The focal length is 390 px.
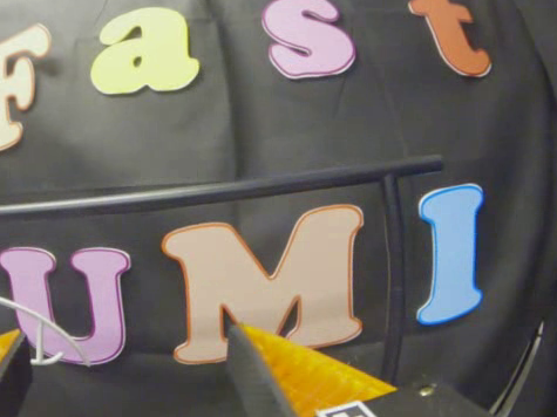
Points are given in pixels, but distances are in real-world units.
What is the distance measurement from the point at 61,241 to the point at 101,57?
1.563 feet

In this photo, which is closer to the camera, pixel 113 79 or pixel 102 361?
pixel 102 361

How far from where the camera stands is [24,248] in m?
0.619

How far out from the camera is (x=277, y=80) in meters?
0.763

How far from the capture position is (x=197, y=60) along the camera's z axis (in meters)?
0.739

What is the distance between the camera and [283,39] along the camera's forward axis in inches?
31.21

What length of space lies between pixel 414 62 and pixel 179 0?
0.604 meters

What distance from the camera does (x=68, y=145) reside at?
66.0 cm

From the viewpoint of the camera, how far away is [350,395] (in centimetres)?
10.4

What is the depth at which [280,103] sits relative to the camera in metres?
0.751

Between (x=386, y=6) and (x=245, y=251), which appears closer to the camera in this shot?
(x=245, y=251)

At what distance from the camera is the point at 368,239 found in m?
0.713

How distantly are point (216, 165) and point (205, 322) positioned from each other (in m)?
0.326

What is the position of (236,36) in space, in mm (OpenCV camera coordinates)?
(-68, -435, 776)

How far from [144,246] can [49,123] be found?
1.209ft

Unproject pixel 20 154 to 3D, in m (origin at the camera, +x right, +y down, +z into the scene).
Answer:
(-0.532, -0.128, 0.645)

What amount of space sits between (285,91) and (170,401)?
2.453ft

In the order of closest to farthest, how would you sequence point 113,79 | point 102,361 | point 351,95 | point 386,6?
point 102,361 → point 113,79 → point 351,95 → point 386,6

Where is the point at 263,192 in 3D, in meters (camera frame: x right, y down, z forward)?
(-0.013, -0.015, 0.332)

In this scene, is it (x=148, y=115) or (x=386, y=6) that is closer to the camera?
(x=148, y=115)

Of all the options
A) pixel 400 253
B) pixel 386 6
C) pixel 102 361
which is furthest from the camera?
pixel 386 6

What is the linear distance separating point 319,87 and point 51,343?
0.826 m

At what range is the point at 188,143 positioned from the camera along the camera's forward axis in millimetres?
690
